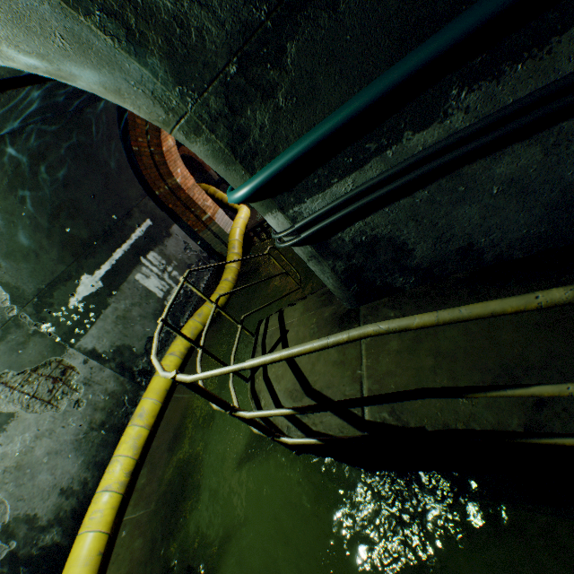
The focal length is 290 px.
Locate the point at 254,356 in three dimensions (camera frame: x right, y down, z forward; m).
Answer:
(-0.41, 0.88, 3.63)

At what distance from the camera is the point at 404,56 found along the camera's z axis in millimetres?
1503

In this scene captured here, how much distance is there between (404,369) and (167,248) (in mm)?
6770

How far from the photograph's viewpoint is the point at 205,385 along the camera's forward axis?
557 cm

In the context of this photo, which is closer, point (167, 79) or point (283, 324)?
point (167, 79)

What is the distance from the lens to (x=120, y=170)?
262 inches

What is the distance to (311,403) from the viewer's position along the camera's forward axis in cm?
257

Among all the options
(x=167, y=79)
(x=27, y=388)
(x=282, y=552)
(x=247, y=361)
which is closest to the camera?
(x=247, y=361)

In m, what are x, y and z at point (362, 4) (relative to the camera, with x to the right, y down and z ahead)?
(0.36, -1.36, 1.38)

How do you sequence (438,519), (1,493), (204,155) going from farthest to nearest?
1. (1,493)
2. (438,519)
3. (204,155)

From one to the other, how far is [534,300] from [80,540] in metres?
5.44

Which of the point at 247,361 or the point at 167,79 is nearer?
the point at 247,361

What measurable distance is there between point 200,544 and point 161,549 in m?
0.56

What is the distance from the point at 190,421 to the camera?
16.7 feet

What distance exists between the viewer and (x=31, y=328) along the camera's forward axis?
4578 millimetres

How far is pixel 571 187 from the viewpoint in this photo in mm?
1771

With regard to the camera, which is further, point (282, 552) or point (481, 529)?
point (282, 552)

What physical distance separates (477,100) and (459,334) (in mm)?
1499

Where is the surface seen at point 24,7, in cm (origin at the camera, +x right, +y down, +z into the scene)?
(-123, -131, 134)

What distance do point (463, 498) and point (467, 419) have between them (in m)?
0.95

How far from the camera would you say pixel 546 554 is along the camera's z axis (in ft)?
6.07

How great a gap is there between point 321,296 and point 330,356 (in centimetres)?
94

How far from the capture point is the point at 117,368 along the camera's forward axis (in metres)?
5.41
